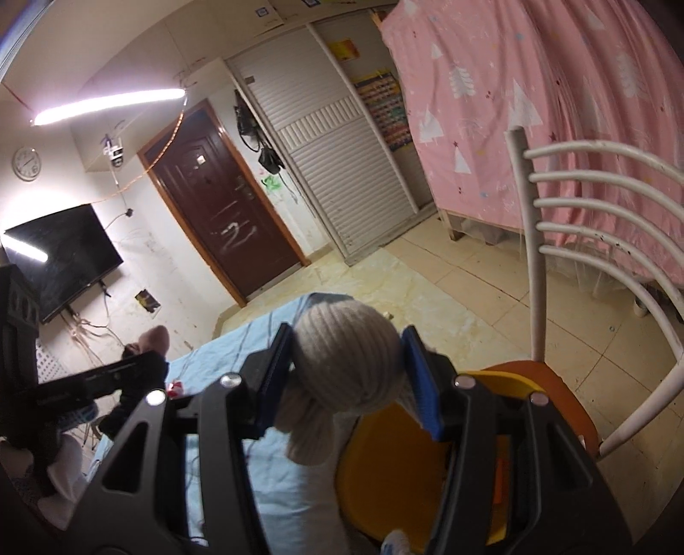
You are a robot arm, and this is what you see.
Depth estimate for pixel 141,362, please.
The camera is 13.3 cm from pixel 141,362.
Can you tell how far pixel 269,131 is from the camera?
Pixel 269,131 sits about 169.2 cm away.
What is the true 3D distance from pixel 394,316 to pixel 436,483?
112.9 cm
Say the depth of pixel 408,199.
Pixel 408,199 sits about 214.3 cm away.
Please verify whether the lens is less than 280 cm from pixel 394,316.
Yes.
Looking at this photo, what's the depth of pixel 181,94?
Maybe 126.8 cm.
